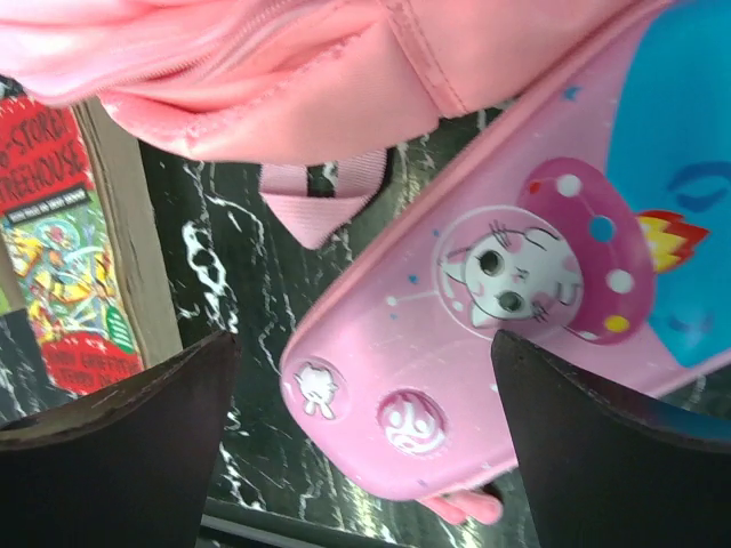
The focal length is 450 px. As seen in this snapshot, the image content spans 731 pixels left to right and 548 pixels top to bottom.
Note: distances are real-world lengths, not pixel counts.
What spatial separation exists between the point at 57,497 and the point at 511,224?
0.123 metres

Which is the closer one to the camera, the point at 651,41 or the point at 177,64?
the point at 651,41

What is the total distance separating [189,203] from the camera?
0.247 m

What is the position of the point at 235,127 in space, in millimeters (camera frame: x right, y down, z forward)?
(-44, -50, 147)

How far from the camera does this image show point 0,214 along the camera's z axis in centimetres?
29.4

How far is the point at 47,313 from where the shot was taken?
308 millimetres

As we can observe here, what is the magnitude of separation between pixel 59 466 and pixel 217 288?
7.80 inches

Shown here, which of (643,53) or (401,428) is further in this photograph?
(401,428)

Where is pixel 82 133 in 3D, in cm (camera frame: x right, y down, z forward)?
(-14.5, -7.3, 22.3)

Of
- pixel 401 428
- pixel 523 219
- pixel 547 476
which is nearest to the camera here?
pixel 547 476

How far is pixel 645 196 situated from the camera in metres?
0.117

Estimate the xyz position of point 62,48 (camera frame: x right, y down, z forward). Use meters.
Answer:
(-0.107, -0.080, 0.154)

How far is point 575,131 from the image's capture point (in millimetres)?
122

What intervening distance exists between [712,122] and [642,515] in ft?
0.305

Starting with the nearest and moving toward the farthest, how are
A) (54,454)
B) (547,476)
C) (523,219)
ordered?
(54,454) → (547,476) → (523,219)

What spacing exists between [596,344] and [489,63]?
8.7cm

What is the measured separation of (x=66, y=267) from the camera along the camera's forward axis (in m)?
0.278

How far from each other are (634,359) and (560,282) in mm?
31

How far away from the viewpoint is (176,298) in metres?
0.276

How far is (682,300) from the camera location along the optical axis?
0.392ft

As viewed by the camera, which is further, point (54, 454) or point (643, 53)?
point (643, 53)

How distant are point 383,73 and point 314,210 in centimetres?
8.6

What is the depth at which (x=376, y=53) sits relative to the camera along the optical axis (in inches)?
4.80
